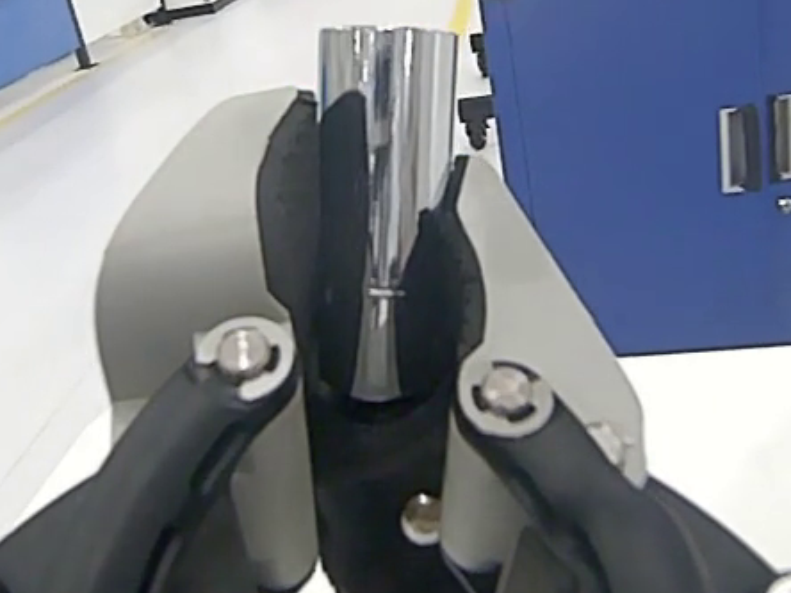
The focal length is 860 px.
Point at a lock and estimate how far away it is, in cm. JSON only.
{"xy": [389, 118], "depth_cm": 11.4}
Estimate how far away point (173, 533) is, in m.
0.076
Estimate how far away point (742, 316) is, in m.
1.116
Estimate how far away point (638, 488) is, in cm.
8.1
